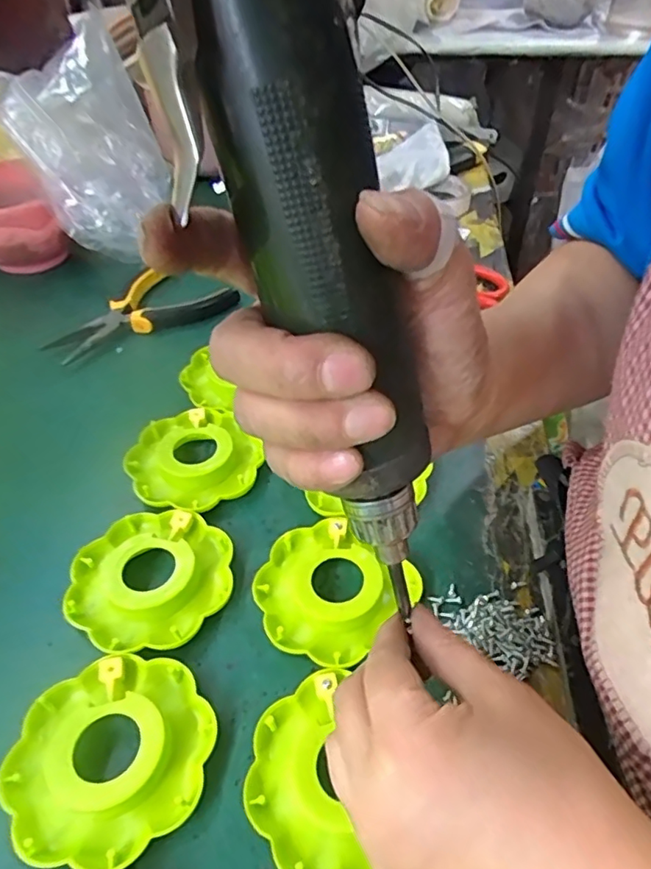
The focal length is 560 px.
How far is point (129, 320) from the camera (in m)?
0.44
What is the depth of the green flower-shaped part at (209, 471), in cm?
35.3
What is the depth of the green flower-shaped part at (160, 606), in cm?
29.7
